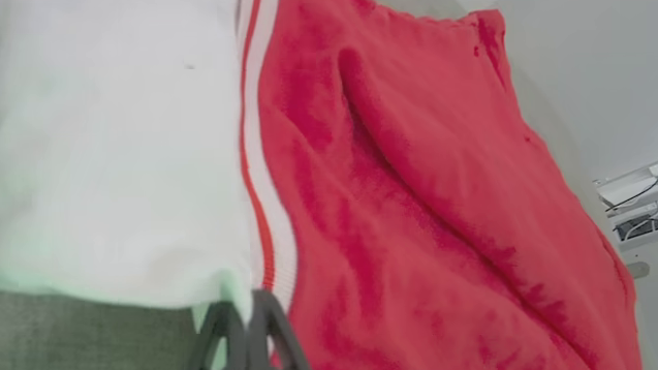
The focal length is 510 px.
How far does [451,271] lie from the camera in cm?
23.4

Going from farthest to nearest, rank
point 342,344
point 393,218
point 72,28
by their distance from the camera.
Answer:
point 393,218
point 342,344
point 72,28

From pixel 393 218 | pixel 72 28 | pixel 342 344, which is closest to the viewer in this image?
pixel 72 28

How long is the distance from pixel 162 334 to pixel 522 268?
19.1 cm

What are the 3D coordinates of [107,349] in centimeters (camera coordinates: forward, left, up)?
(11.9, 5.5, -4.1)

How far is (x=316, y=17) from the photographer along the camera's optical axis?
0.684ft

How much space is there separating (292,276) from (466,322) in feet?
0.35

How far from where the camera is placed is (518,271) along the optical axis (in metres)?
0.26

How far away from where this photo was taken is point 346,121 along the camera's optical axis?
210mm

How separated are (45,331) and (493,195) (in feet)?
0.66

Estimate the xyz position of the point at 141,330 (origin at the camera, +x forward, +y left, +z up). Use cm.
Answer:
(12.7, 4.9, -3.8)

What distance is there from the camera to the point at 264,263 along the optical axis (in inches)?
5.72

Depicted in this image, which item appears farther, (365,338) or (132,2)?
(365,338)

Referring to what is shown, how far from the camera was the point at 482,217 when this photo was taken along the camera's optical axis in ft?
0.82

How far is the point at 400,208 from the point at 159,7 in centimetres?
12.9

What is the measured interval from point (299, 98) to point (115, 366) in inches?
4.59

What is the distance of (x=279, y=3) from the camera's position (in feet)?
0.65

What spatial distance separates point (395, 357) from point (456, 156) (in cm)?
10.0

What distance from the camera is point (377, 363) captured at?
177mm

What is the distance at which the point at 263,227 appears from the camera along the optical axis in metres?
0.15

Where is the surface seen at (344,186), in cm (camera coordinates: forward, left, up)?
(20.1, -0.5, -0.1)
